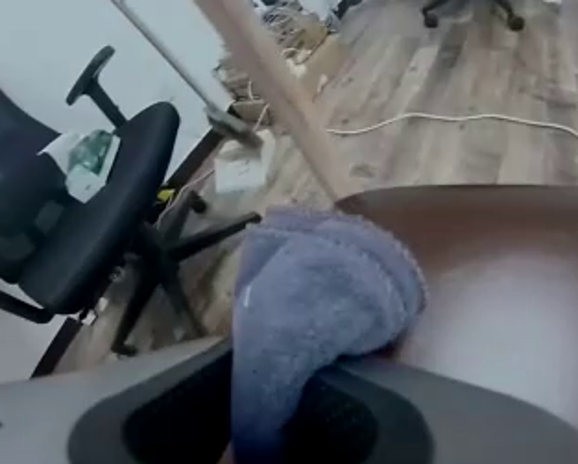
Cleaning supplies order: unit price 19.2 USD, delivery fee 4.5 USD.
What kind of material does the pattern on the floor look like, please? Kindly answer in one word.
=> Wood
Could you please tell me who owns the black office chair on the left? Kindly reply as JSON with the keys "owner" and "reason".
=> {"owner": null, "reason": "I'm sorry, but the photo can't show who owns the chair."}
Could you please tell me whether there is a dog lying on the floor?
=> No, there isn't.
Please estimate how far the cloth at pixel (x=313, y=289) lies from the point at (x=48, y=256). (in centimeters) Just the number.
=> 63.9
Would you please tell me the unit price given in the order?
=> 19.2 USD
